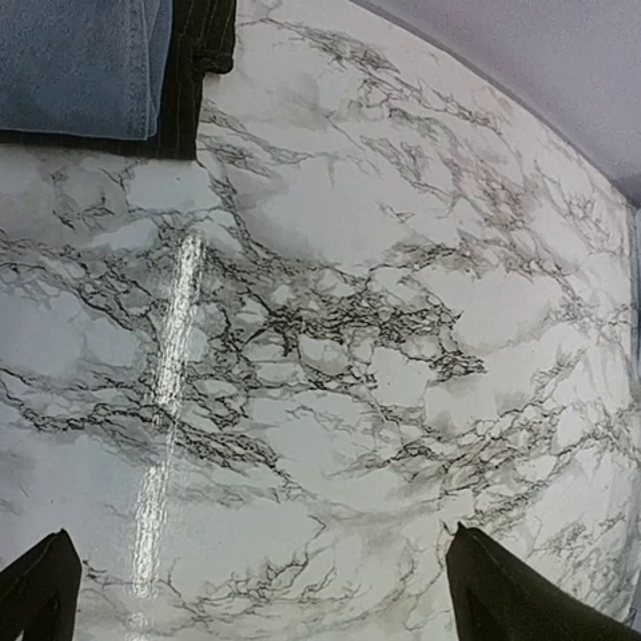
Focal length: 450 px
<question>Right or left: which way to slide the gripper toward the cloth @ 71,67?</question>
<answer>left</answer>
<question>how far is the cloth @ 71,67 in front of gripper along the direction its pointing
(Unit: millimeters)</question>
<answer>approximately 170 millimeters</answer>
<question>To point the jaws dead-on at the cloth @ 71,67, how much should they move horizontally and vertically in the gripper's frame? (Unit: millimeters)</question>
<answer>99 millimeters to the left, then 130 millimeters up</answer>
